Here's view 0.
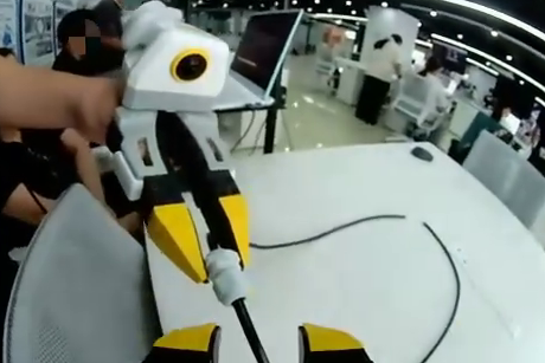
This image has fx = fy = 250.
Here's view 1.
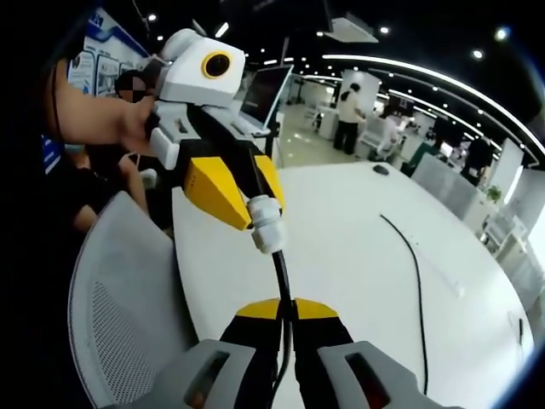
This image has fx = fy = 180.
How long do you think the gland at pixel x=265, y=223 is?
Probably 1.3 inches.
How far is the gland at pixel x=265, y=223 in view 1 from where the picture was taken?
Depth: 3.8 inches.
